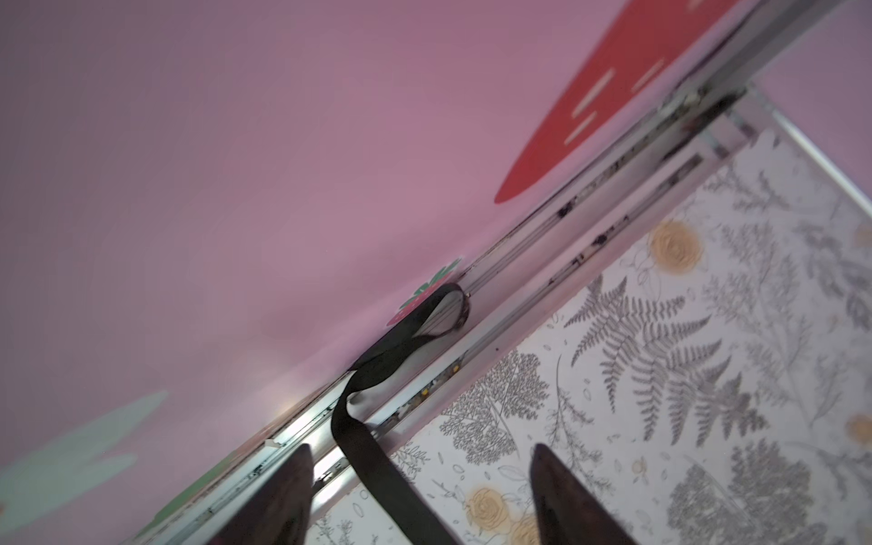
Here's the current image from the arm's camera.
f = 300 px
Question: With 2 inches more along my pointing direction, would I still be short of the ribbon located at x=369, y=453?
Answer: yes

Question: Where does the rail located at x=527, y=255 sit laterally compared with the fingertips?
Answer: right by 3.9 inches

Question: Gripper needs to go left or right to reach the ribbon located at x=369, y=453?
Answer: left

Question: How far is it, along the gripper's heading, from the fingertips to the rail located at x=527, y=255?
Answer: 8.0 inches

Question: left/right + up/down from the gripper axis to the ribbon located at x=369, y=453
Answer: left by 1.6 inches, down by 4.9 inches

